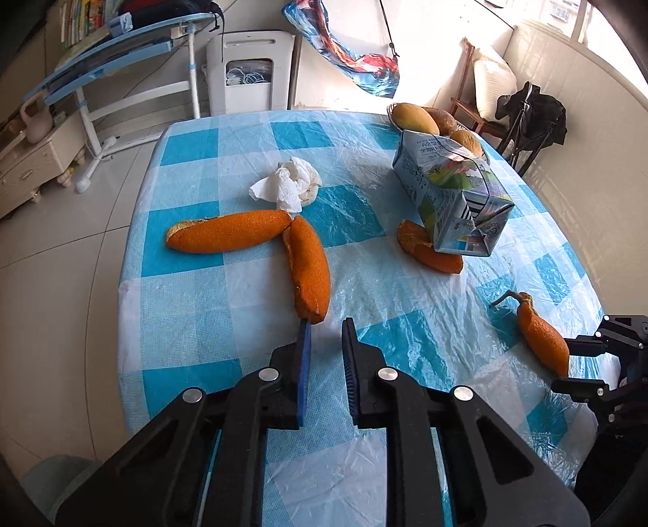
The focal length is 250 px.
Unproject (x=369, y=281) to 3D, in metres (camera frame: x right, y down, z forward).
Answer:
(0.029, 0.011, 0.150)

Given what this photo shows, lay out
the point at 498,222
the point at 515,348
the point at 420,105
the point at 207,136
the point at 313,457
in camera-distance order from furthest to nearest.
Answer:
the point at 420,105, the point at 207,136, the point at 515,348, the point at 498,222, the point at 313,457

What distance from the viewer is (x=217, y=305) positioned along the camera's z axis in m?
0.126

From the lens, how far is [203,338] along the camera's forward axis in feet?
0.376

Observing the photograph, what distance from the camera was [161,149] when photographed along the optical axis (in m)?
0.189

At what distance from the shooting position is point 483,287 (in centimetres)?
16.3

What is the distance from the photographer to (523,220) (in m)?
0.227

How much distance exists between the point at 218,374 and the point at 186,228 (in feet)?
0.277

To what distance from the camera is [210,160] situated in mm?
189

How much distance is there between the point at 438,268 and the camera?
0.160m

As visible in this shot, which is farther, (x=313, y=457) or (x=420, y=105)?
(x=420, y=105)

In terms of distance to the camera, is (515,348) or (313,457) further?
(515,348)

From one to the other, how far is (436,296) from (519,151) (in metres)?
1.224

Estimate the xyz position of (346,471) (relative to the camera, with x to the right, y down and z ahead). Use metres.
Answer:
(0.012, 0.100, 0.089)

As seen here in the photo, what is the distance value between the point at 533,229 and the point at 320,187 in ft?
0.867

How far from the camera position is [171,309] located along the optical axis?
119 mm

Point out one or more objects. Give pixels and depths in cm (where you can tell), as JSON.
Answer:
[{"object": "smaller peel", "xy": [429, 251]}, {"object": "grey bin", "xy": [49, 478]}, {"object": "white appliance", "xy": [251, 77], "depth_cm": 81.4}, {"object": "chair", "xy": [527, 114]}, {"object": "crumpled white tissue", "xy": [290, 185], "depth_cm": 16.0}, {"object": "blue desk", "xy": [122, 53]}]

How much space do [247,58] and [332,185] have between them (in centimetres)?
97.5
